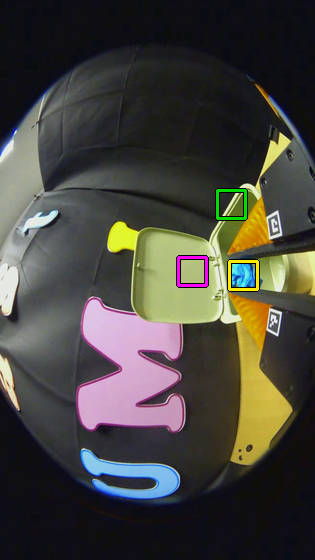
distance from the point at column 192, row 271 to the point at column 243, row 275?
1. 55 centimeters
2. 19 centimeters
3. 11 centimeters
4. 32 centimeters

2

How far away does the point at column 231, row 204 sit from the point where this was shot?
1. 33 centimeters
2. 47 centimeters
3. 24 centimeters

3

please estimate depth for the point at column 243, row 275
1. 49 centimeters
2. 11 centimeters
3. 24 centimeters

2

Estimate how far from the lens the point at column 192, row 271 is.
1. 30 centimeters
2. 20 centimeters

1

